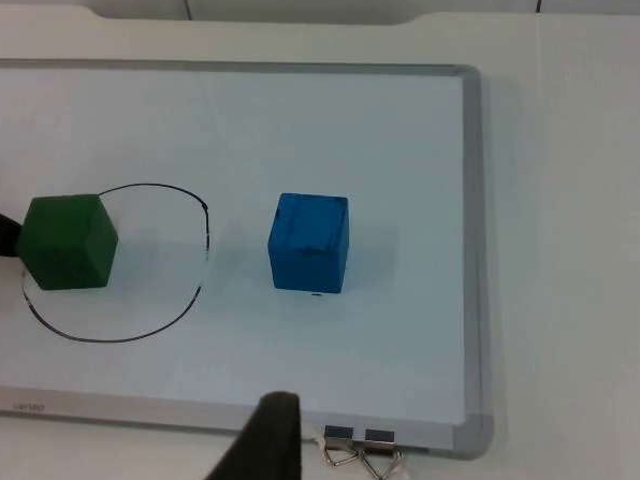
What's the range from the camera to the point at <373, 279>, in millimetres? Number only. 467
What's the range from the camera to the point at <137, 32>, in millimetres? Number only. 725
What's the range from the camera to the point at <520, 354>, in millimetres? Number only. 424
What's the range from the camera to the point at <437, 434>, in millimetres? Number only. 387
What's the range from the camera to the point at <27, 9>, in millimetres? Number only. 778
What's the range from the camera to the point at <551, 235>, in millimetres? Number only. 488
